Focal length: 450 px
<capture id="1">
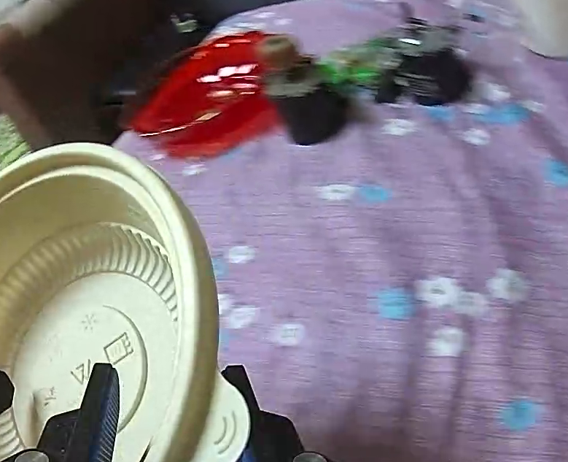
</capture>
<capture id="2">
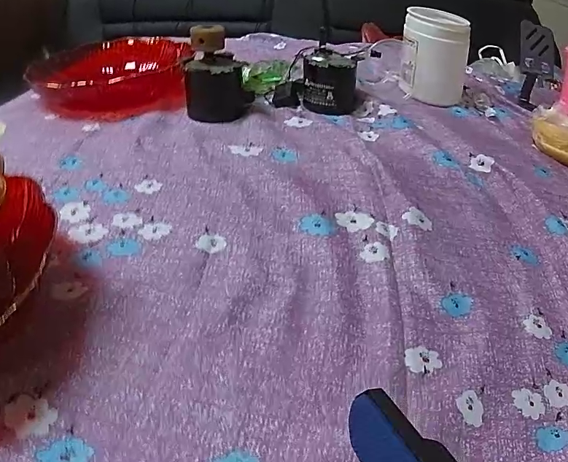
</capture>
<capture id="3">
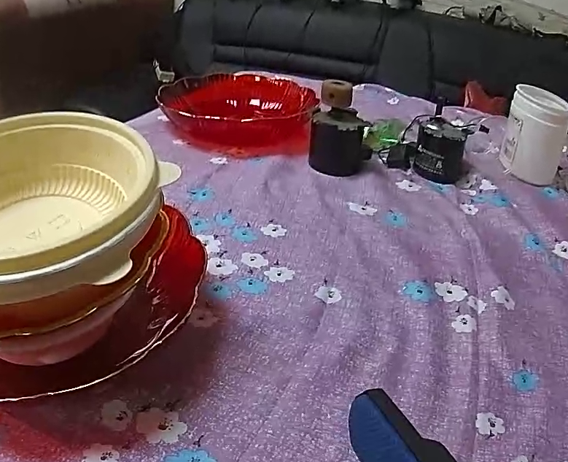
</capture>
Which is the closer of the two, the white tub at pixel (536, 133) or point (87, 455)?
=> point (87, 455)
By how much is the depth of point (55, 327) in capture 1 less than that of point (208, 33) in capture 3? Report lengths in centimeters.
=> 142.1 cm
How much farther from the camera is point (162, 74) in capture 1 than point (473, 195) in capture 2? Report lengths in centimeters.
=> 21.6 cm
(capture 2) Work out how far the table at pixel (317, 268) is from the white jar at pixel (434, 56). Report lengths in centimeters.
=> 35.2 cm
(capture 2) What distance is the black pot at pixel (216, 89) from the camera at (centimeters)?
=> 40.8 cm
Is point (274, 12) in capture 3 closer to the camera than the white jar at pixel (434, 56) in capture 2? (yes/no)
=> no
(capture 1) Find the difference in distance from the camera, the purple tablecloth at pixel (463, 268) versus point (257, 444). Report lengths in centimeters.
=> 18.2 cm
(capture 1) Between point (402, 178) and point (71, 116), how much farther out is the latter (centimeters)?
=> 97.8 cm
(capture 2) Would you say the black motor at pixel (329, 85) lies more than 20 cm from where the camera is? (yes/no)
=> yes
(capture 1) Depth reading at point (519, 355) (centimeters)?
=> 22.0 cm
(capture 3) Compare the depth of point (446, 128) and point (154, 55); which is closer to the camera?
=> point (446, 128)
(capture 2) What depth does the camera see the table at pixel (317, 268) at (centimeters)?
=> 26.3 cm
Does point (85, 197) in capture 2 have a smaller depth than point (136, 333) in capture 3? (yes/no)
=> no
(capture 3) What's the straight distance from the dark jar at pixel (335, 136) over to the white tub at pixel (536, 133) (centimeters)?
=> 26.8 cm
